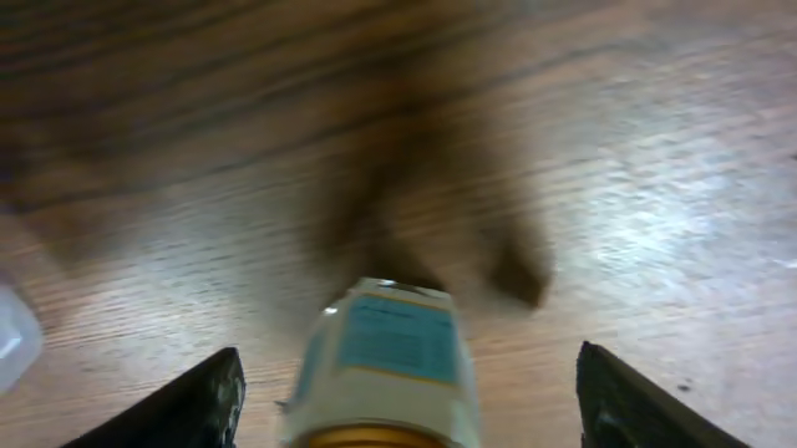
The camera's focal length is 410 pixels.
To reach the small jar, how far do I go left or right, up or down, forward or back? I need it in cm. Digits only. Positive means right and down and forward.
=> -0.1, -1.2, -0.8
